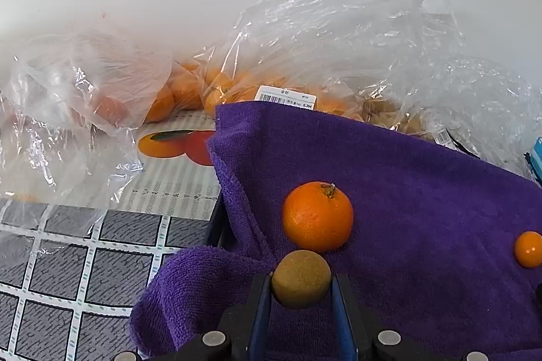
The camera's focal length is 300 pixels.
Question: Turn this photo 90° to the right: does the brownish-green round fruit at column 303, row 273 end up above or below the small orange at column 529, row 245?
A. above
B. below
Answer: A. above

Question: If the small orange at column 529, row 245 and the brownish-green round fruit at column 303, row 273 swapped places, on which side of the small orange at column 529, row 245 would the brownish-green round fruit at column 303, row 273 then be in the image, left or right?
A. left
B. right
Answer: B. right

